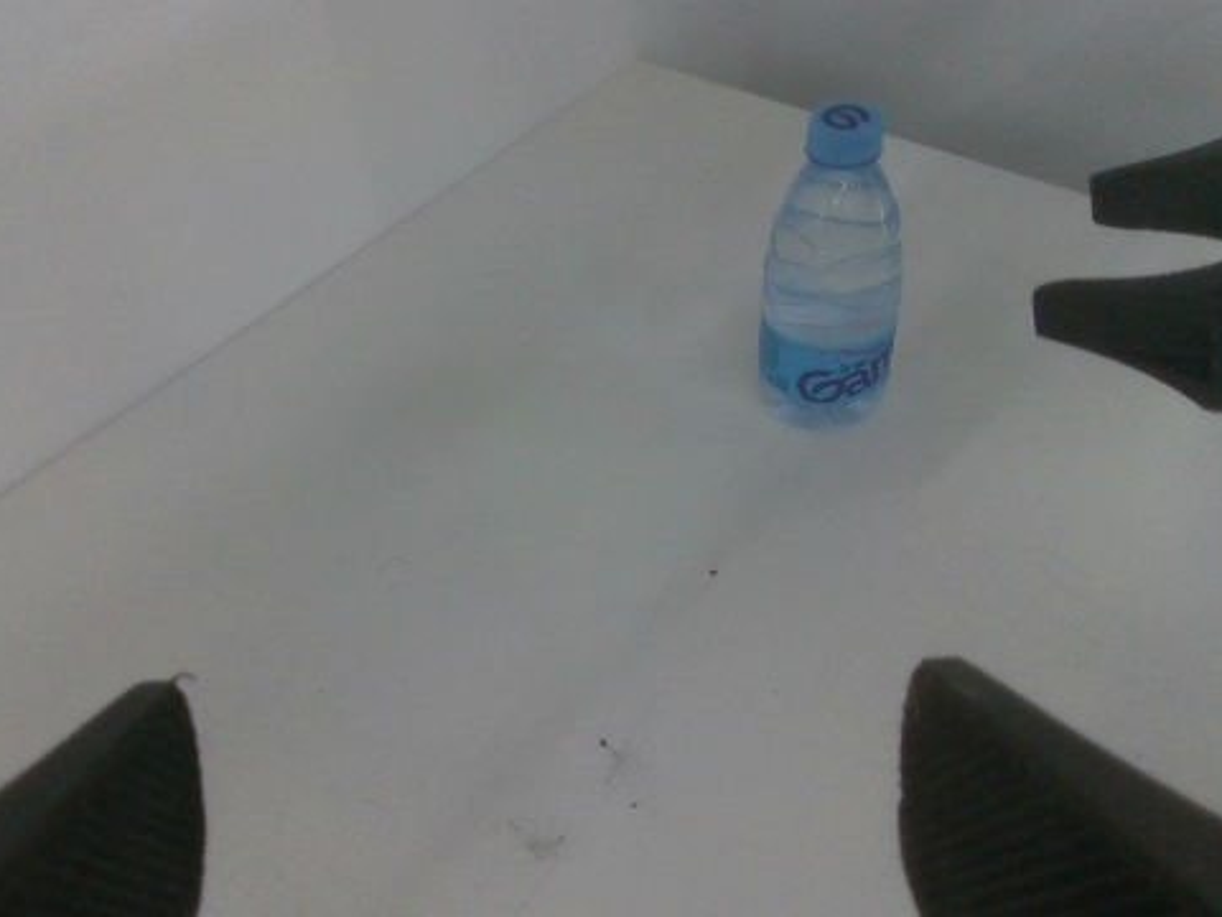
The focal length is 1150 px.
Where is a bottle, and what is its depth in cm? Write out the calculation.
Location: (833, 263)
Edges: (766, 262), (901, 268)
Size in the image = sqrt((901 - 766)^2 + (268 - 262)^2) = 135 px
True size: about 5.9 cm
Depth = focal length * true size / size in the image = 1150 * 5.9 / 135 = 50.3 cm
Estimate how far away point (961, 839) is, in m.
0.106
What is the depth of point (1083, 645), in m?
0.485
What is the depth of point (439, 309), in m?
0.712
